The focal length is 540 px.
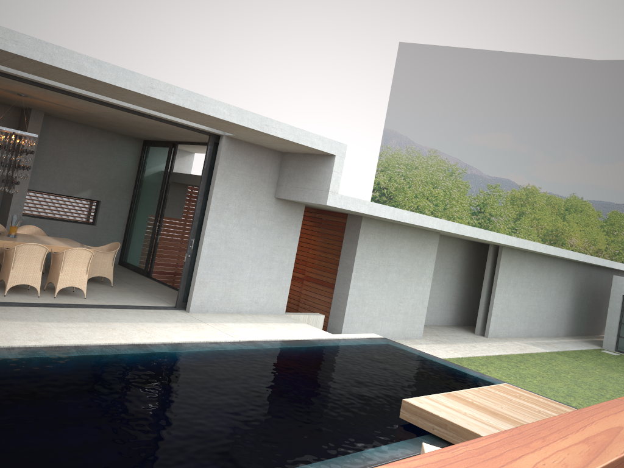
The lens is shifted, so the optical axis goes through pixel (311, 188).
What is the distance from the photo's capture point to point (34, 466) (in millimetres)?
3759

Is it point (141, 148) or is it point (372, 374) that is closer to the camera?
point (372, 374)

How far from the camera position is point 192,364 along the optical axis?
6.72 m

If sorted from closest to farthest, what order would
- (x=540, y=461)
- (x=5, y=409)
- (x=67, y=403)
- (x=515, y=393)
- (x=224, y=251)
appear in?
(x=540, y=461) → (x=5, y=409) → (x=67, y=403) → (x=515, y=393) → (x=224, y=251)

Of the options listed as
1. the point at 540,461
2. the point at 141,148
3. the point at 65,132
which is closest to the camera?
the point at 540,461

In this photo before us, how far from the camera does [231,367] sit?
6.90 meters

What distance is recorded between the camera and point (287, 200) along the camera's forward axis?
1101cm

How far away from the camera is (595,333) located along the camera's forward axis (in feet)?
78.5

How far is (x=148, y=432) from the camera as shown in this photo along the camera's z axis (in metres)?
4.62

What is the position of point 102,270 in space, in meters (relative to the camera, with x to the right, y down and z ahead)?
(-4.05, 1.58, 10.43)

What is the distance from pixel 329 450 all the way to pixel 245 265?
5.73m

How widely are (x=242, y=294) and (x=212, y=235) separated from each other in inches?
55.4

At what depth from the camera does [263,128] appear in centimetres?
857

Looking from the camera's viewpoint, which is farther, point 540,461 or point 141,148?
point 141,148

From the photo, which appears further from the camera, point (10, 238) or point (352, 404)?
point (10, 238)

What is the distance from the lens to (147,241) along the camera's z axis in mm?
12842

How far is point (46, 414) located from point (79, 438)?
1.79 ft

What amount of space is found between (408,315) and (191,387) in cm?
923

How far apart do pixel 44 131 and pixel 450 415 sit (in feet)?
34.9

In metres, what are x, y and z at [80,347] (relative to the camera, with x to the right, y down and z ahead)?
(-2.83, 1.94, 6.59)

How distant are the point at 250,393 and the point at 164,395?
1.01 m

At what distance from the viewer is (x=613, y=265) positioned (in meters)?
20.4

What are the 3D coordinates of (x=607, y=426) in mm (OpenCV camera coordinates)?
(596, 478, 1084)
